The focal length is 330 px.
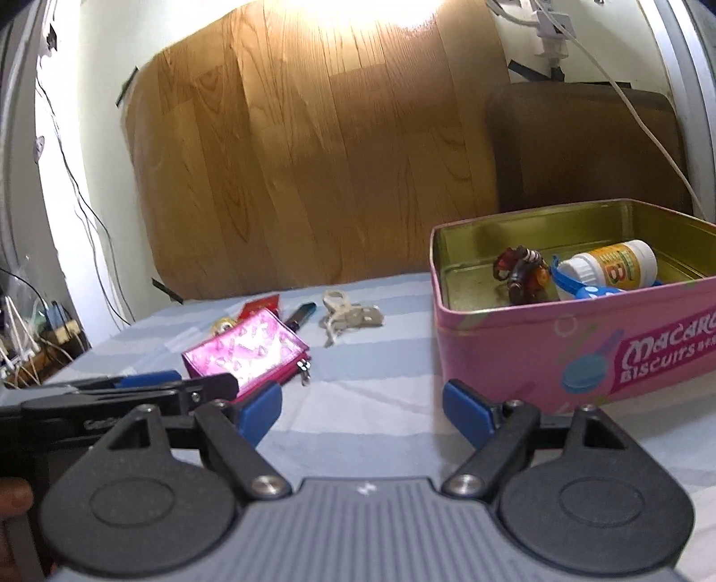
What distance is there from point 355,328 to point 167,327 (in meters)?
0.40

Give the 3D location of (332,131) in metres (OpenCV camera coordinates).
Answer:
(-0.046, -0.268, 0.434)

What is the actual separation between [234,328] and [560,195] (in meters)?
0.45

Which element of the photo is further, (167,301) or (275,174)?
(167,301)

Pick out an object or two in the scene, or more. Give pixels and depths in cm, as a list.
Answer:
- white bottle (613,264): 21.7 cm
- dark toy (522,271): 27.7 cm
- tin (577,354): 14.5 cm

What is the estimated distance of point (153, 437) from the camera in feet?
0.21

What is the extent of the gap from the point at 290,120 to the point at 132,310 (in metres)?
0.65

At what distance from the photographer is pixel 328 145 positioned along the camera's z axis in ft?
1.46

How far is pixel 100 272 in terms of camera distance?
67.4 cm

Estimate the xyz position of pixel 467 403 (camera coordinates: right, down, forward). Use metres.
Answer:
(0.035, 0.030, 0.102)

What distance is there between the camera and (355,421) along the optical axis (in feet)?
0.66

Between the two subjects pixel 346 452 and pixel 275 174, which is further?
pixel 275 174

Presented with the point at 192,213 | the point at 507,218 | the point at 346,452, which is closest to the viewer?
the point at 346,452

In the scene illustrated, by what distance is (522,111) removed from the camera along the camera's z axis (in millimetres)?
355

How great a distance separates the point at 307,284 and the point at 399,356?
13.11 inches

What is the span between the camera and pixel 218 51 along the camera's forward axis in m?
0.40

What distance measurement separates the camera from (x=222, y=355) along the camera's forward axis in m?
0.23

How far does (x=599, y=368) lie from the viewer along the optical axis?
0.472 ft
